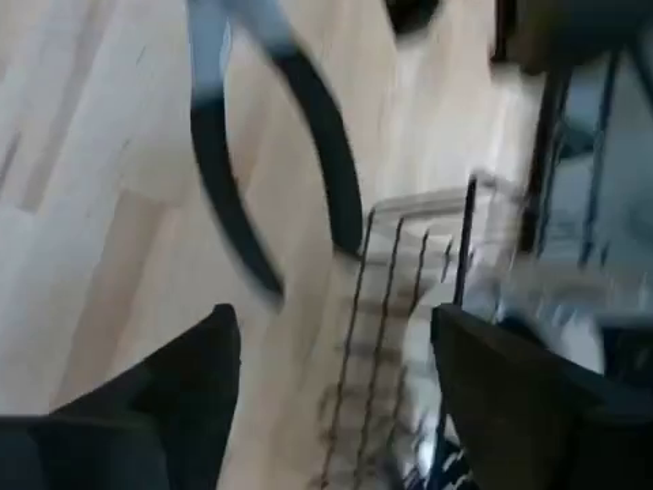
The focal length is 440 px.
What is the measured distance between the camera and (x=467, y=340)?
0.286ft

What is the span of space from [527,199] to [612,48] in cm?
39.7

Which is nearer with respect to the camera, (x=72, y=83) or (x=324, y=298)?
(x=72, y=83)

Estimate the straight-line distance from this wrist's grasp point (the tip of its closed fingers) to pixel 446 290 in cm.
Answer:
21.2

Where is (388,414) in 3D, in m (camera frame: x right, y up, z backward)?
(0.054, -0.151, -0.395)

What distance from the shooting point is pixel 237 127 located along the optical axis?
339 millimetres

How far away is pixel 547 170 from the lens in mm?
521

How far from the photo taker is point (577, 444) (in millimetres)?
60

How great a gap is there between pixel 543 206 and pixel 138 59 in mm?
442

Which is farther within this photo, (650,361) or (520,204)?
(520,204)

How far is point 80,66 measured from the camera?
0.283 m

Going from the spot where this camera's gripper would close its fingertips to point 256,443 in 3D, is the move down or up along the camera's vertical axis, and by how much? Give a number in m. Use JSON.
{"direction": "down", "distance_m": 0.133}

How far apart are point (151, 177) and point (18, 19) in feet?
0.413

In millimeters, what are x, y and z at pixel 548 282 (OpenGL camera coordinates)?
(117, -20, -240)

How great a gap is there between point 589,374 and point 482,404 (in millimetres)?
19

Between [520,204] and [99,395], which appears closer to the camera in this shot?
[99,395]

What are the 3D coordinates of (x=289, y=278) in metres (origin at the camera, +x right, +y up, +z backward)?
(-0.031, -0.027, -0.355)

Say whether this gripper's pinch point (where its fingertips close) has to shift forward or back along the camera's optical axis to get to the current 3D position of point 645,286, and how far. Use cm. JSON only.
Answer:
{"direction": "forward", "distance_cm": 8.6}

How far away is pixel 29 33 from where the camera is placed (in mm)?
268

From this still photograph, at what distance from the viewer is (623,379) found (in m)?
0.294

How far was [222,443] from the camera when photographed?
0.085 meters

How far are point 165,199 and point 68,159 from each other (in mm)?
66

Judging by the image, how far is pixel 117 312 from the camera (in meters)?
0.287

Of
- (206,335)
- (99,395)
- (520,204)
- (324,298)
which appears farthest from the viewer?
(520,204)

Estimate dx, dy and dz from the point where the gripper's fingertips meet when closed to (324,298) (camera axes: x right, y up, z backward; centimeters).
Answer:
(-0.5, -2.6, -26.1)

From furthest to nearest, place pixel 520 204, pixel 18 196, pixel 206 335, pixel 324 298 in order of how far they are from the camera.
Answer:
pixel 520 204 → pixel 324 298 → pixel 18 196 → pixel 206 335
